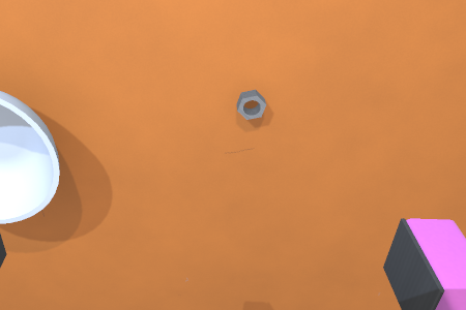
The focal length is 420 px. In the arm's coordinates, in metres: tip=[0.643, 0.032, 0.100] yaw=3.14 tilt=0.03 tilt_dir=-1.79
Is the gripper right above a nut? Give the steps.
Nut: pixel (251, 112)
Where the gripper would land: (195, 52)
Gap right in the picture ≈ 0.029 m
Gap up in the picture ≈ -0.031 m
Picture right, in the arm's axes = (cos(yaw), sin(yaw)) = (cos(3.14), sin(3.14)) = (-1.000, 0.002)
Picture up, in the arm's axes = (-sin(yaw), cos(yaw)) = (-0.002, -1.000)
Move = gap right × picture right + gap up × picture up = 0.029 × (-1.000, 0.002) + (-0.031) × (-0.002, -1.000) = (-0.029, 0.031) m
Goal = tip + move = (0.643, 0.032) + (-0.029, 0.031) = (0.614, 0.063) m
Distance to move = √((-0.029)² + 0.031²) = 0.042 m
Lined up (within 0.02 m)? 0.042 ≥ 0.02, so no
